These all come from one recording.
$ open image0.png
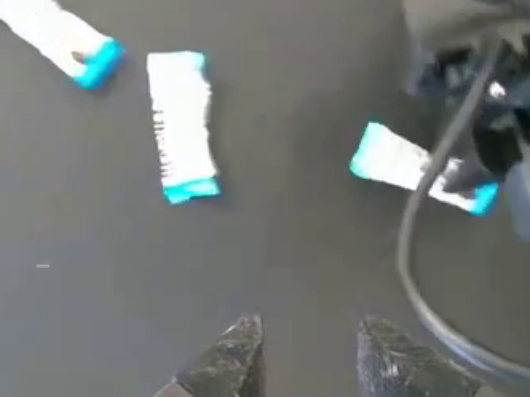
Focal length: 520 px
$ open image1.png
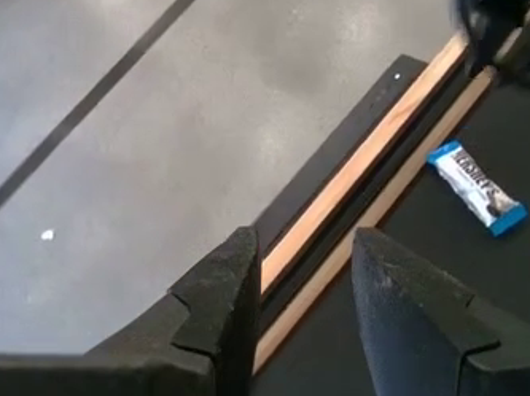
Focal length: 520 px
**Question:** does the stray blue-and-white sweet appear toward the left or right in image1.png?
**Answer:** right

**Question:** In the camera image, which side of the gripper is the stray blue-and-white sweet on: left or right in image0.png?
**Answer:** left

